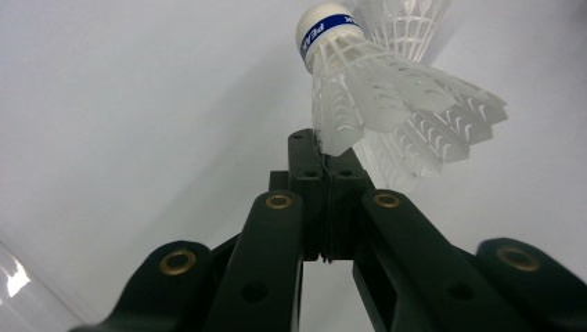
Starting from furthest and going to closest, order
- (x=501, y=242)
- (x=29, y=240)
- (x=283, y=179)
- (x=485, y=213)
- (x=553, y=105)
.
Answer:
1. (x=553, y=105)
2. (x=485, y=213)
3. (x=29, y=240)
4. (x=283, y=179)
5. (x=501, y=242)

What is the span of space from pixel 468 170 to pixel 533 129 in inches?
2.42

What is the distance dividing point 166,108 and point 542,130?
0.257 metres

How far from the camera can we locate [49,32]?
0.627 feet

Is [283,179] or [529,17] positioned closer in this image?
[283,179]

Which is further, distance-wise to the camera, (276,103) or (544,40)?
(544,40)

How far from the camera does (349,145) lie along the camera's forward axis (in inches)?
3.86

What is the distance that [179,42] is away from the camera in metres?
0.198

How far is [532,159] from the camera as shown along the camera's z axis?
20.6 cm

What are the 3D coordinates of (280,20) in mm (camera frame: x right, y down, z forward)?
(-9, -102, 209)

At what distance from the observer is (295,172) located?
90 millimetres

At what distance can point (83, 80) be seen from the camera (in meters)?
0.187

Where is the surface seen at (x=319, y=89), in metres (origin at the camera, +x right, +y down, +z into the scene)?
(0.009, -0.027, 0.106)

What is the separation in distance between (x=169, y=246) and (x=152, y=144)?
0.447ft

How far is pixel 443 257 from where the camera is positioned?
6.0cm

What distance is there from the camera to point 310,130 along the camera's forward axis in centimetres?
13.1

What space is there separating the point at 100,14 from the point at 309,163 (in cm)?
19.5

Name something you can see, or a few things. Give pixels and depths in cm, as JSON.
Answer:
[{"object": "held shuttlecock", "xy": [374, 86], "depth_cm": 9.5}]
